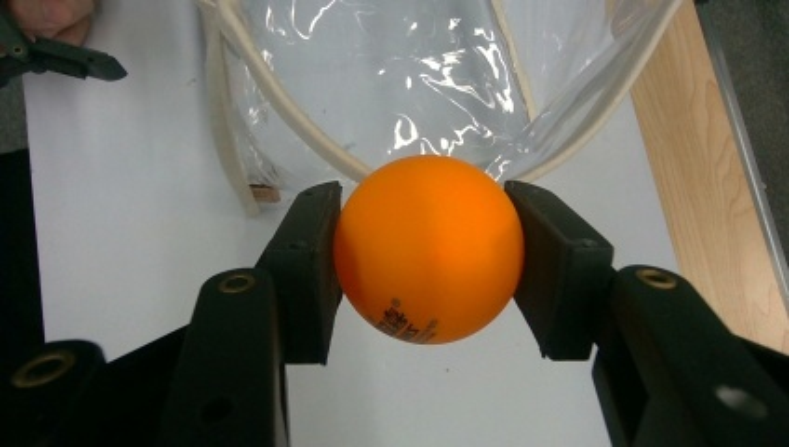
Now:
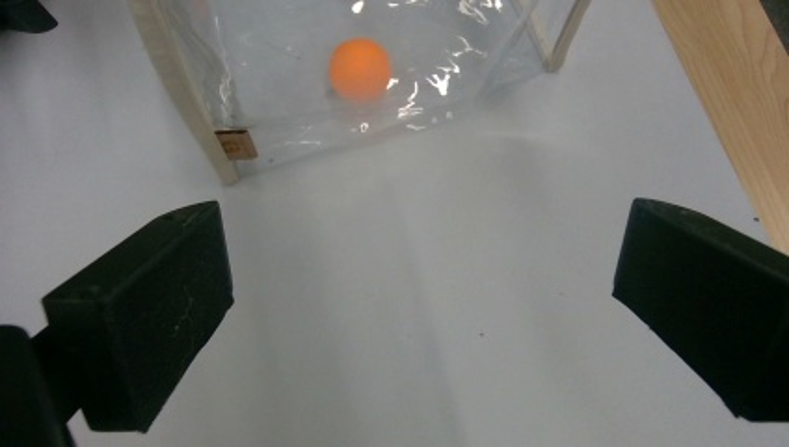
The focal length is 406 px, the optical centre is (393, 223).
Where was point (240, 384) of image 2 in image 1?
hidden
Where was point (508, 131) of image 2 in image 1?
hidden
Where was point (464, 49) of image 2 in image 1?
[470, 126]
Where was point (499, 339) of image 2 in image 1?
[461, 376]
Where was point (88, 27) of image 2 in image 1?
[142, 57]
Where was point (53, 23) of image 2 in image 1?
[123, 73]
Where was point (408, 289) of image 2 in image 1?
hidden
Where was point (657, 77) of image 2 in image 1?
[627, 169]
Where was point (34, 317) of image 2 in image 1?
[74, 309]
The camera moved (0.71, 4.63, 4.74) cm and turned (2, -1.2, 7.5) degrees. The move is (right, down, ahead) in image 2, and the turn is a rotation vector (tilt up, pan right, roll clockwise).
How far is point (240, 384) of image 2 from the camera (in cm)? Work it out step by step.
Match in image 1: hidden, so can't triangulate
Estimated depth ~ 25.3 cm
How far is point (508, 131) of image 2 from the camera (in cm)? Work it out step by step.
Match in image 1: hidden, so can't triangulate
Estimated depth ~ 28.3 cm
